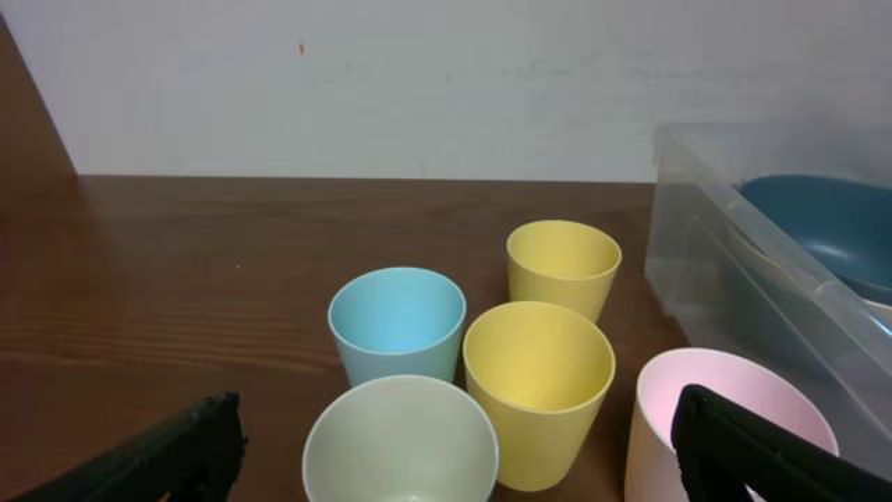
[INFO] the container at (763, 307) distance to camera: 24.1 centimetres.
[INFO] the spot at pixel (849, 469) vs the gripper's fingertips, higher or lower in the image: Lower.
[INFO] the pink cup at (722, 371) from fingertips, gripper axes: Right 13.7 centimetres, down 8.0 centimetres, forward 10.5 centimetres.
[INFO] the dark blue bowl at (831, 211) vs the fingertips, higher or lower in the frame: Higher.
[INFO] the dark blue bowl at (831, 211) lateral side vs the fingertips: Right.
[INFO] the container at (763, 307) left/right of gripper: Right.
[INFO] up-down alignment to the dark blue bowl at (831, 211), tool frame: Down 6.1 centimetres.
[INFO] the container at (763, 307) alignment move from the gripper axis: Right 16.9 centimetres, down 6.1 centimetres.
